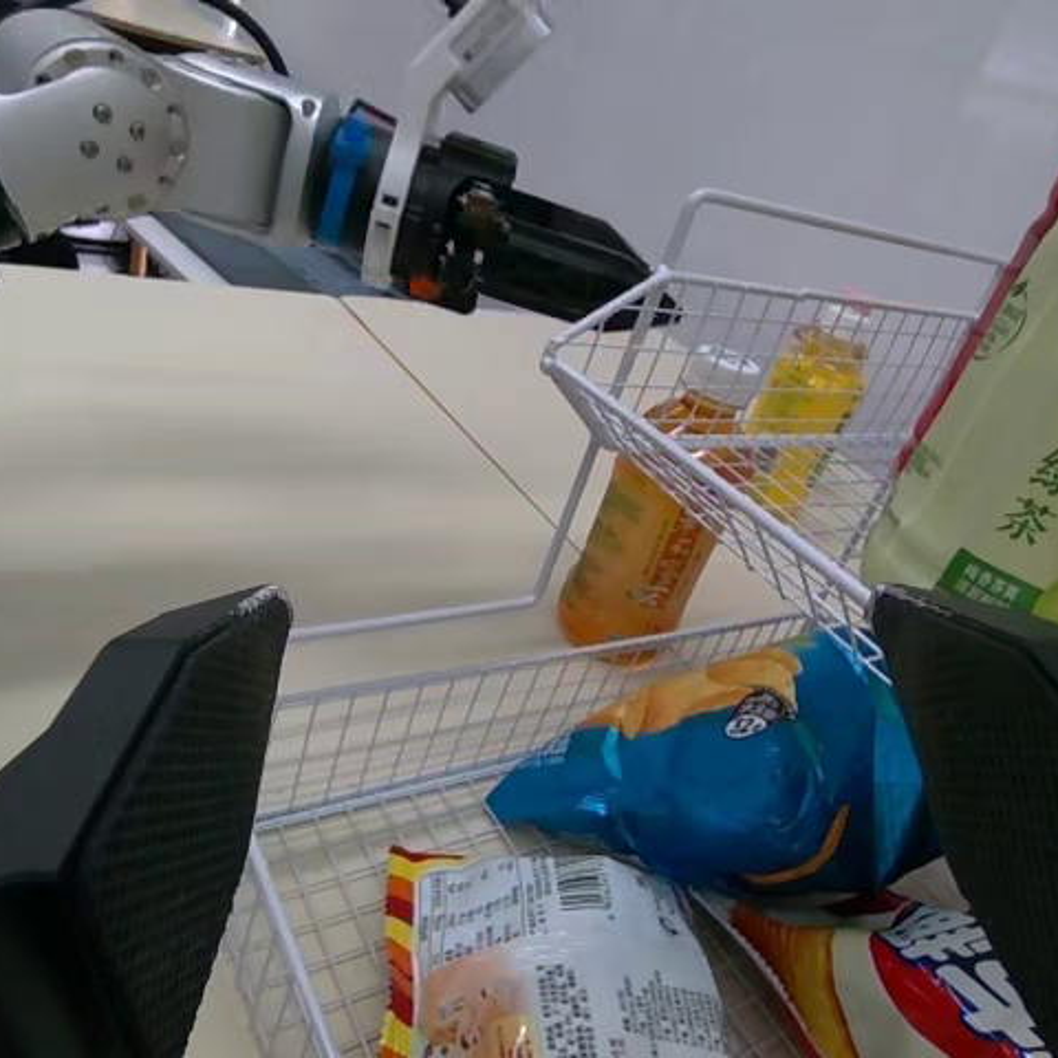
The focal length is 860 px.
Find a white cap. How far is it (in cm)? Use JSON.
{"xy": [719, 373], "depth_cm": 35.2}
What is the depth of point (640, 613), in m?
0.40
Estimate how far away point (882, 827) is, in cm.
25.7
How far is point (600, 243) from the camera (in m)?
0.34
